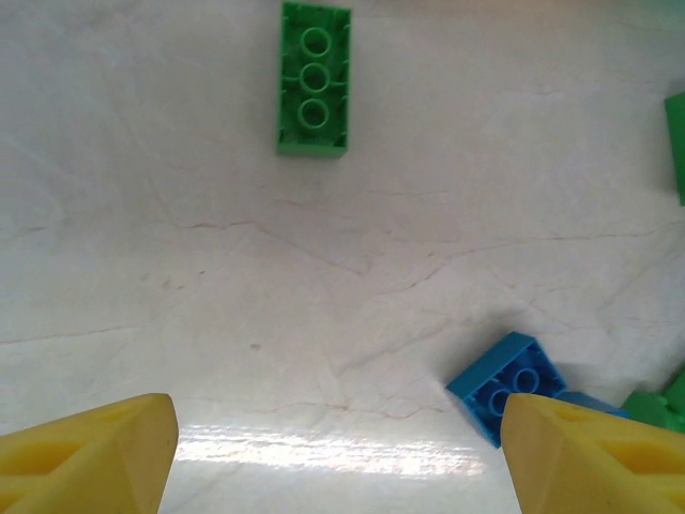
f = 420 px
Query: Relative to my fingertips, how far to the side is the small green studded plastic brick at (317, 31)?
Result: left 0.9 centimetres
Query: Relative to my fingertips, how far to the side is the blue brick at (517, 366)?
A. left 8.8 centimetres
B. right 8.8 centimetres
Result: B
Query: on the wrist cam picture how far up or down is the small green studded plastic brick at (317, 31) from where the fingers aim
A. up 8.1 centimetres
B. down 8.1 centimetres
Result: A
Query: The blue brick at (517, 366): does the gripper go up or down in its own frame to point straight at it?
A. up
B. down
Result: B
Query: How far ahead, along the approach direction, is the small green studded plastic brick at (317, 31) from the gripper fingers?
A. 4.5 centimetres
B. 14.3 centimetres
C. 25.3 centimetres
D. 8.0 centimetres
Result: B
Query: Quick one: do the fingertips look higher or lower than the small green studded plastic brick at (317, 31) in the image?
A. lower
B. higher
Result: A
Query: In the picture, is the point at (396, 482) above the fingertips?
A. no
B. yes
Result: A
